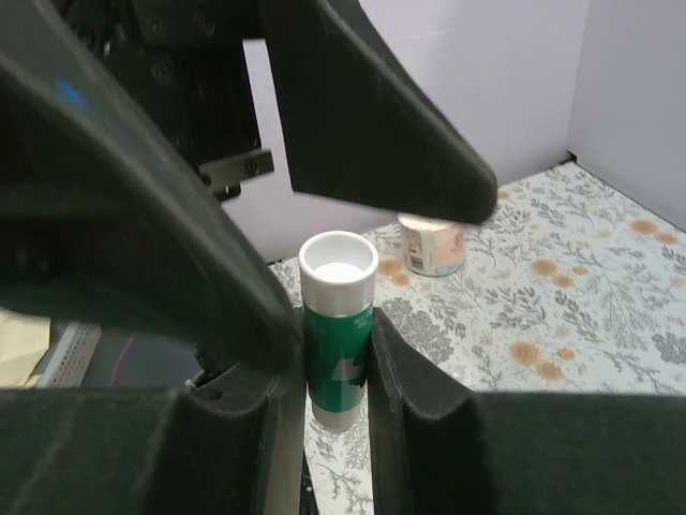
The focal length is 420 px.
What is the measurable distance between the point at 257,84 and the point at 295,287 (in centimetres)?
35.7

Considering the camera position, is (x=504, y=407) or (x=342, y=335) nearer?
(x=504, y=407)

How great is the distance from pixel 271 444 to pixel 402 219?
2.173 ft

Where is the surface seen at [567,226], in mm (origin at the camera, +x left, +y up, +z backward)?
(-411, 65, -768)

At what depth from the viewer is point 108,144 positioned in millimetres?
63

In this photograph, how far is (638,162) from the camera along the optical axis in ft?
2.550

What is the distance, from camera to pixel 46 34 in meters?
0.067

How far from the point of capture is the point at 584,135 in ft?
2.904

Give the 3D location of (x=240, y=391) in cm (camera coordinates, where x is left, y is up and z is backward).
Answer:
(1.9, -2.4, -7.7)

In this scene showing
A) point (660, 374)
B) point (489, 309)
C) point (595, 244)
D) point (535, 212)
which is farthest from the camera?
point (535, 212)

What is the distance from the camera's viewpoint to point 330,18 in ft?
0.360

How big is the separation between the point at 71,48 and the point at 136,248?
34 mm

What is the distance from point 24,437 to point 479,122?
0.917 metres

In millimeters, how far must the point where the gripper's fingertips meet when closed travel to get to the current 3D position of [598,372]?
546

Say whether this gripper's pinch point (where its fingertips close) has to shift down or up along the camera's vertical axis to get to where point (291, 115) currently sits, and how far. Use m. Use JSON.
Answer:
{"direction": "up", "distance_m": 0.066}

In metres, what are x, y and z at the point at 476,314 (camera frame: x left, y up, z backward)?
(-0.210, -0.083, -0.665)

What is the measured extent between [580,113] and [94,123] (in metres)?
1.013

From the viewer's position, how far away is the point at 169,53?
12.0 cm

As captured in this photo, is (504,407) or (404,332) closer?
(504,407)

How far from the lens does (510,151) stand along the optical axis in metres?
0.913

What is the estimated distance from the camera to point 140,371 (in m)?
0.716

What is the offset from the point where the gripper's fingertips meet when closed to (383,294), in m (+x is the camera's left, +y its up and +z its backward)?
(-0.071, -0.037, -0.588)

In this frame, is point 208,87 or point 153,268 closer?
point 153,268

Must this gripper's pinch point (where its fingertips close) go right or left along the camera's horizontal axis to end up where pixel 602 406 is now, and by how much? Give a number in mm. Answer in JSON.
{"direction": "right", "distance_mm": 22}

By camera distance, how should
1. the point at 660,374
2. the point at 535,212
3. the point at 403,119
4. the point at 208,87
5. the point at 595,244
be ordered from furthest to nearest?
the point at 535,212, the point at 595,244, the point at 660,374, the point at 208,87, the point at 403,119

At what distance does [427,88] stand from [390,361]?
0.768 metres

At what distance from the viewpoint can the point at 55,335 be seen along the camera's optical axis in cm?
72.4
